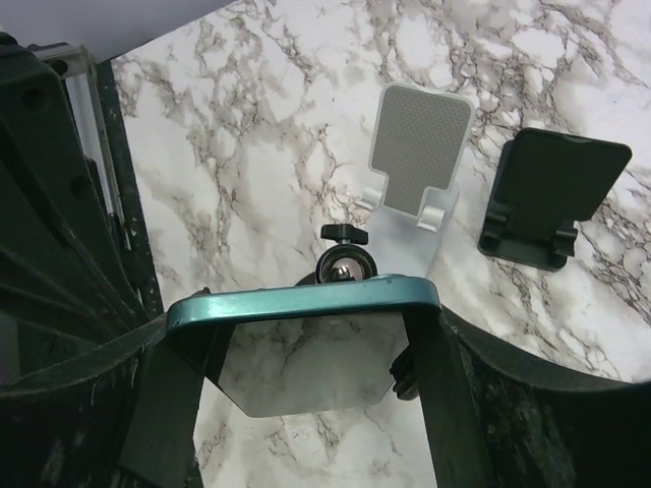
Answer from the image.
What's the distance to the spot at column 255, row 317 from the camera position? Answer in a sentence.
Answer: Looking through the camera, the spot at column 255, row 317 is about 95 millimeters away.
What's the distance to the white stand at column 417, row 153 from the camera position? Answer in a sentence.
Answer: Looking through the camera, the white stand at column 417, row 153 is about 284 millimeters away.
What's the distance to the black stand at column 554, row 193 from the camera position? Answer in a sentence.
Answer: Looking through the camera, the black stand at column 554, row 193 is about 283 millimeters away.
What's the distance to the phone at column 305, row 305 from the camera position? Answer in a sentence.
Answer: Looking through the camera, the phone at column 305, row 305 is about 95 millimeters away.
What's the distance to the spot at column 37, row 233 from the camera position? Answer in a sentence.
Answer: Looking through the camera, the spot at column 37, row 233 is about 137 millimeters away.
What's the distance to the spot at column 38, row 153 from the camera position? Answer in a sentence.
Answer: Looking through the camera, the spot at column 38, row 153 is about 133 millimeters away.
